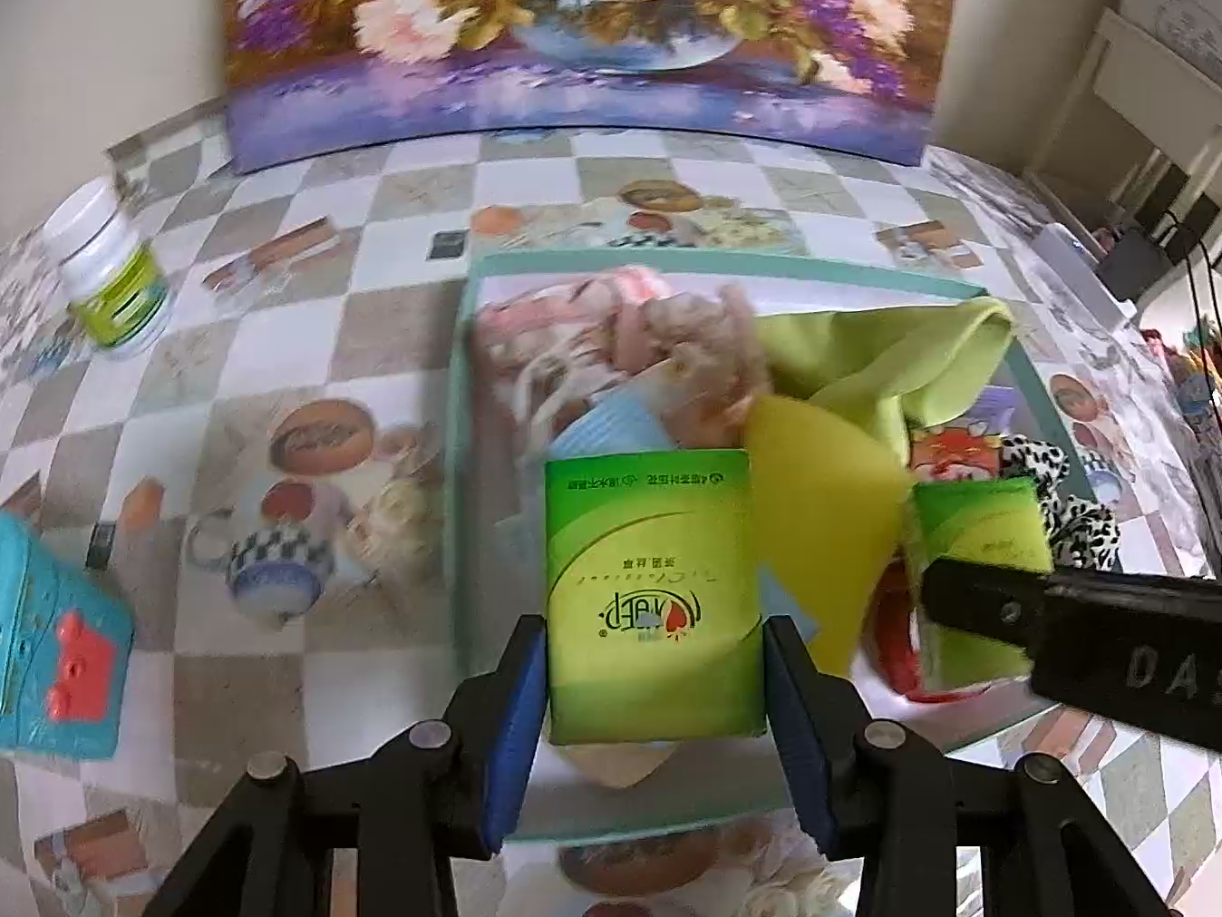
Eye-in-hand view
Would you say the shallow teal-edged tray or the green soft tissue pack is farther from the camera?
shallow teal-edged tray
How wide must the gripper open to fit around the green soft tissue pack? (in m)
0.045
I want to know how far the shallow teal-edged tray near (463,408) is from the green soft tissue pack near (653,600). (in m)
0.123
